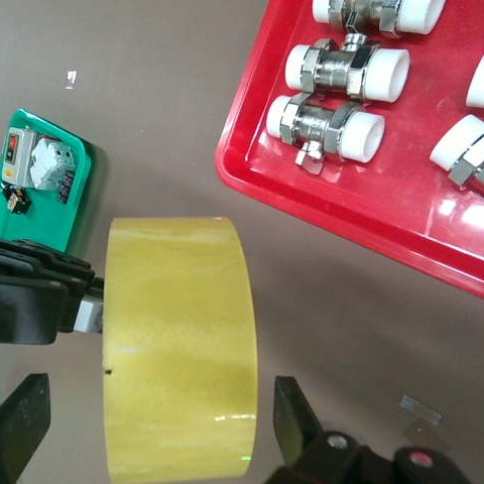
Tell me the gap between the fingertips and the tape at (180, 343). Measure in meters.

~0.049 m

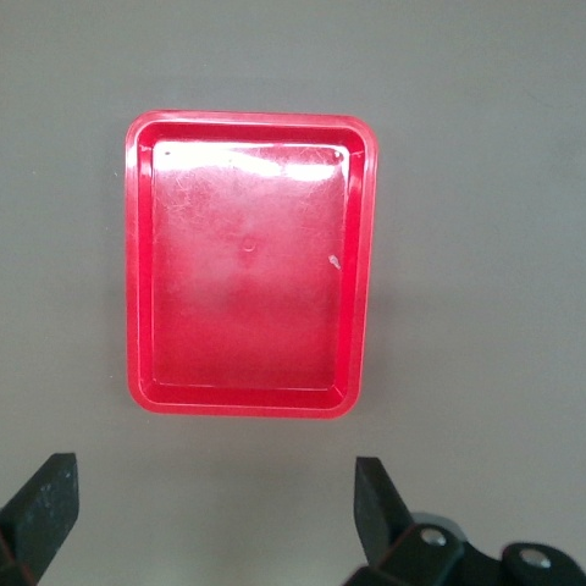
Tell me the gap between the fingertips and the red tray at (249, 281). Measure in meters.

~0.387 m

